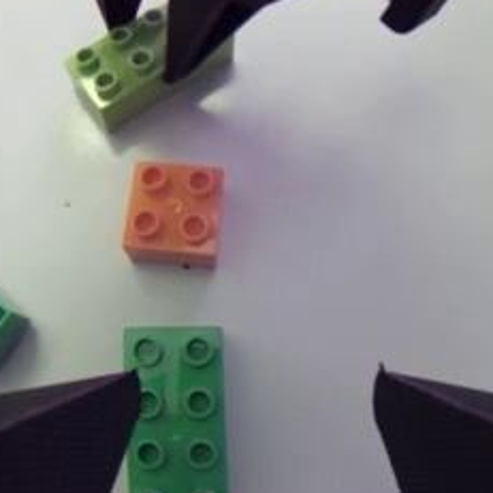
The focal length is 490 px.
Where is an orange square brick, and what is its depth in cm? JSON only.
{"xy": [178, 188], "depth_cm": 16.0}
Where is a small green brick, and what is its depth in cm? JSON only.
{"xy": [178, 449], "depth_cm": 13.7}
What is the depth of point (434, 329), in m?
0.174
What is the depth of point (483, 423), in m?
0.068
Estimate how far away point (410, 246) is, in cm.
18.2
